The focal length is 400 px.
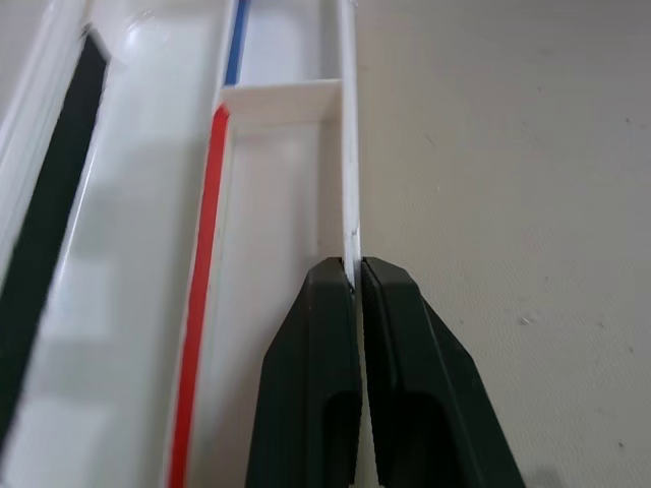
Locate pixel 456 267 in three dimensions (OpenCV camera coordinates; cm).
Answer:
(3.4, 0.6, 10.4)

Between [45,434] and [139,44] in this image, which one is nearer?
[45,434]

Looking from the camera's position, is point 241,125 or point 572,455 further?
point 241,125

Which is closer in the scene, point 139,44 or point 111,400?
point 111,400

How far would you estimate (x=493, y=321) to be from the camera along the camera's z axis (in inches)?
3.90

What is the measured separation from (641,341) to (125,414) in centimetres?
12.3

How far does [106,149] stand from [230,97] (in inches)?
1.64

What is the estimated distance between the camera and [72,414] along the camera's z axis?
9.4cm

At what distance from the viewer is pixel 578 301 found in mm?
99

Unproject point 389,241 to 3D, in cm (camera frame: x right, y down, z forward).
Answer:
(1.7, -0.1, 10.7)

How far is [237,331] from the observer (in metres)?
0.098

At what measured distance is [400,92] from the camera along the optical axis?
0.406 feet

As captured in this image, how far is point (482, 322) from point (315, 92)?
0.259 feet

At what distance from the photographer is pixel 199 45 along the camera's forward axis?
13.4cm

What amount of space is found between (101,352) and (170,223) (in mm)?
38

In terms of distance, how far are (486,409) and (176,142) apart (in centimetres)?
10.9

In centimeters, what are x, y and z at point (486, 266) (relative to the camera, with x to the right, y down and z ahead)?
(4.2, 0.6, 10.4)

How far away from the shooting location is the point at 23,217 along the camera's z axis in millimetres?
98

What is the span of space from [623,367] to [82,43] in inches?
6.64

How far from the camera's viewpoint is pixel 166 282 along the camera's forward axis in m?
0.106

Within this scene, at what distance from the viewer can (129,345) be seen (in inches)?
3.90
